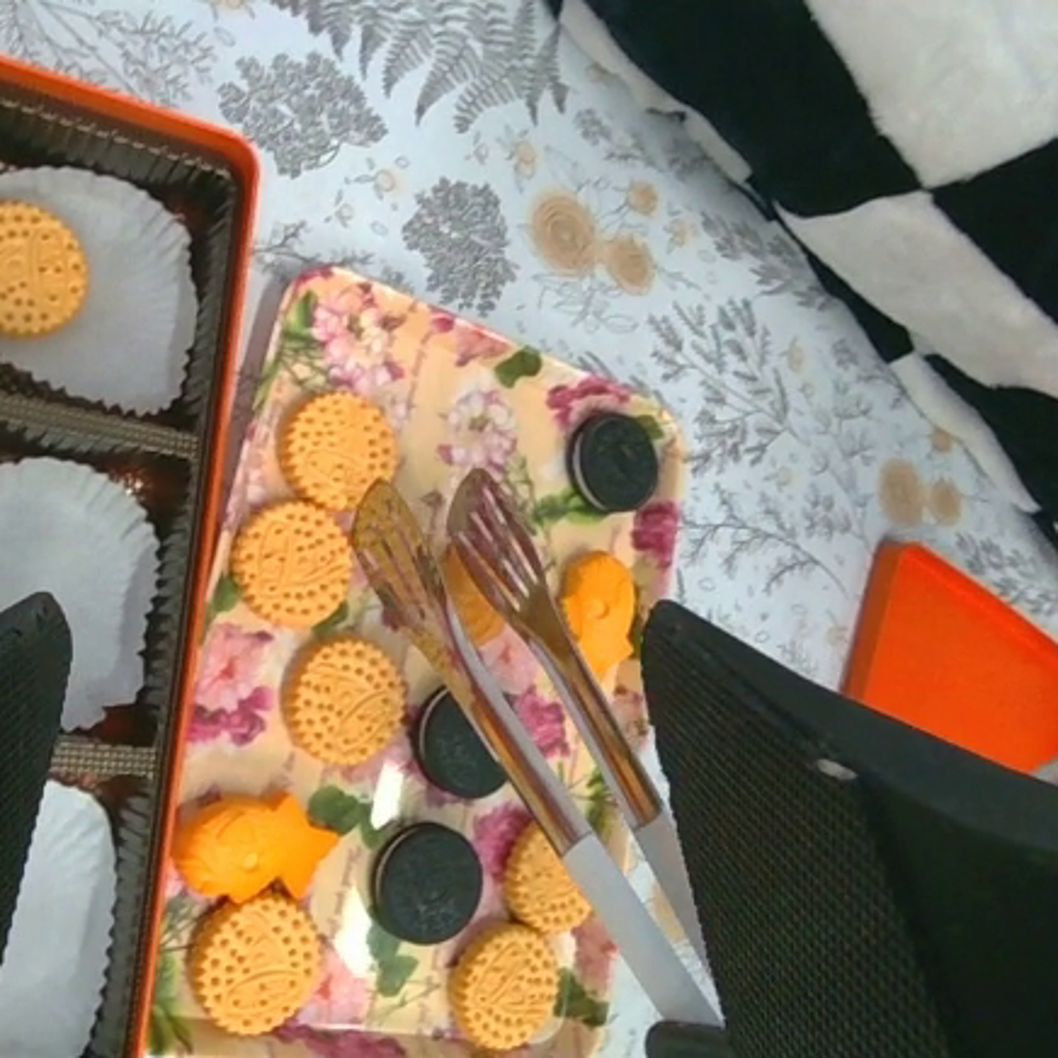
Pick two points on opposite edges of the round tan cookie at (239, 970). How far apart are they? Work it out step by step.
Actual size ≈ 4.6 cm
Endpoints: (198, 992), (317, 932)
Size in pixels = √((317 − 198)² + (992 − 932)²) = 133 px
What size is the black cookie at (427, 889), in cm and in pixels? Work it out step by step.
Actual size ≈ 4.6 cm
Endpoints: (427, 823), (427, 945)
Size in pixels = 945 − 823 = 122 px
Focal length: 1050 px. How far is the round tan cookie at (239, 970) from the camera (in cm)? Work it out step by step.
Distance from the camera = focal length × actual size ÷ size in pixels = 1050 × 4.6 ÷ 133 = 36.3 cm
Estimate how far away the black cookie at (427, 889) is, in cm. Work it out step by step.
Distance from the camera = focal length × actual size ÷ size in pixels = 1050 × 4.6 ÷ 122 = 39.6 cm
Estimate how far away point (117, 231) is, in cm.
38.5
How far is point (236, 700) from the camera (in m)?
0.39
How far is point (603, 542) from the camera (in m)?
0.48
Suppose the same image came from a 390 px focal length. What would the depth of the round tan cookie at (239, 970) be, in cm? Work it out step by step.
Distance from the camera = focal length × actual size ÷ size in pixels = 390 × 4.6 ÷ 133 = 13.5 cm
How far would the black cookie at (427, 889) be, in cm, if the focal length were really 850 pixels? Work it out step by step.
Distance from the camera = focal length × actual size ÷ size in pixels = 850 × 4.6 ÷ 122 = 32.0 cm
